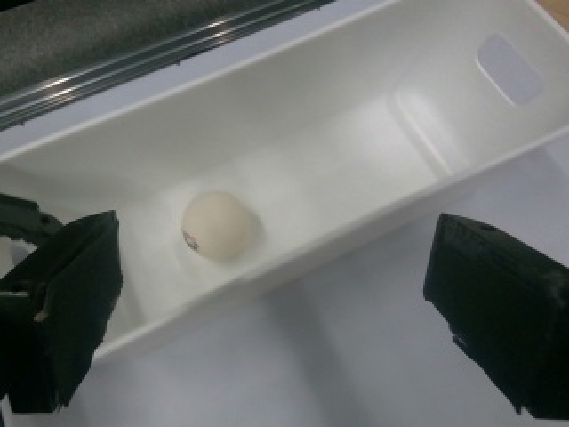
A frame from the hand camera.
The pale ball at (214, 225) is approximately 4.8 cm in width.
